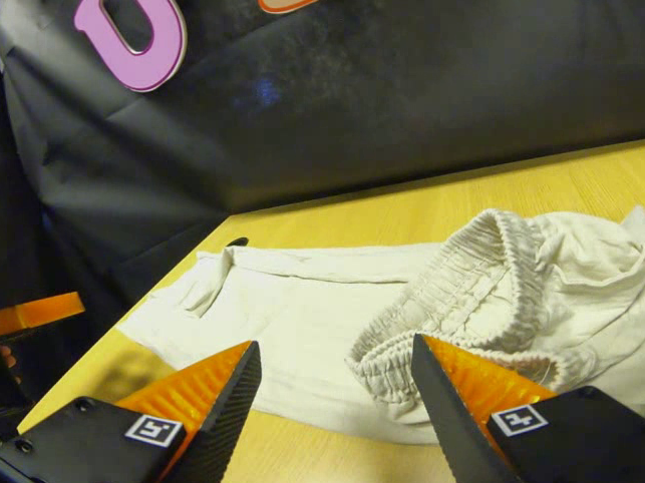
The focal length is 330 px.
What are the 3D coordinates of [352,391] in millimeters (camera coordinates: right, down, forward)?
(21, 125, 213)

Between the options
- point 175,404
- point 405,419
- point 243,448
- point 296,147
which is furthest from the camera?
point 296,147

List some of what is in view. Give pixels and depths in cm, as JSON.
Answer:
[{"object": "table", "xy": [590, 171], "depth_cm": 30.8}]

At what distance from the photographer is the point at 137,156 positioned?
53.2 cm

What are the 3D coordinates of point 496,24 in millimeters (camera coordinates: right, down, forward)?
(205, -280, 252)

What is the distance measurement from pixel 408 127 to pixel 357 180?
0.129 metres

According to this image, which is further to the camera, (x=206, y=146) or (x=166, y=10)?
(x=206, y=146)

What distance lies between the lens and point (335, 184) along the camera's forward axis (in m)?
0.502

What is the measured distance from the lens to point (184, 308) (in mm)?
407

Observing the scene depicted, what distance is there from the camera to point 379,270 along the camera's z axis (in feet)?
1.063

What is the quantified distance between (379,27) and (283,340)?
1.333 feet

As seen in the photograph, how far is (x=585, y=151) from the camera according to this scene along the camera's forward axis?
0.340 metres

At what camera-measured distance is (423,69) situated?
326 millimetres

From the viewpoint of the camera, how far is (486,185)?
1.301ft

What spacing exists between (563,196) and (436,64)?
0.238 metres

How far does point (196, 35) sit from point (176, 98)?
0.124m

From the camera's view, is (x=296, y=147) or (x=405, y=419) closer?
(x=405, y=419)

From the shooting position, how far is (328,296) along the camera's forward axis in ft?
1.061
